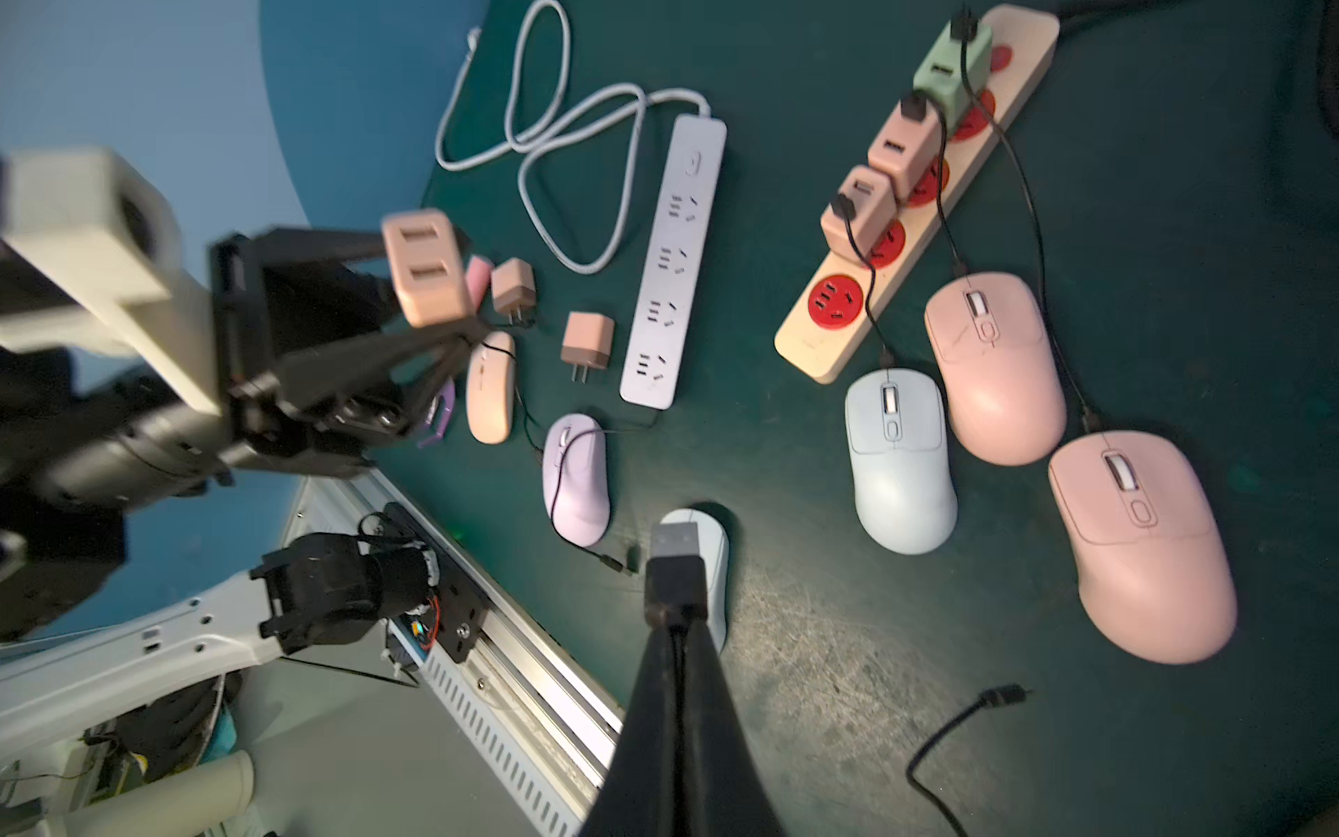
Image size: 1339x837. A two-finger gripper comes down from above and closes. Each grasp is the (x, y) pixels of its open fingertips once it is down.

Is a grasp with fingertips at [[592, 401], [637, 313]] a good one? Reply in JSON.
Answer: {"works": false, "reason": "slips"}

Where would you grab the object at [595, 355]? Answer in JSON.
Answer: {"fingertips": [[587, 386], [604, 303]]}

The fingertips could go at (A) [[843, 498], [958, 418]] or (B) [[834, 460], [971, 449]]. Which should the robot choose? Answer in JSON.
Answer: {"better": "B", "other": "blocked"}

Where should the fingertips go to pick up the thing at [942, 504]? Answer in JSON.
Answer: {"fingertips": [[838, 465], [967, 456]]}

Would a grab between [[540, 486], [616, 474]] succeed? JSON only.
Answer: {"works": true}

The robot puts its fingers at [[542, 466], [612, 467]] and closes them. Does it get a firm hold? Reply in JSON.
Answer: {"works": true}

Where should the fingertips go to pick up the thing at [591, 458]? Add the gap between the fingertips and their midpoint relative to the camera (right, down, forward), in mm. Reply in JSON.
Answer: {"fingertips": [[542, 487], [614, 489]], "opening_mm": 84, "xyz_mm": [-84, 78, 431]}

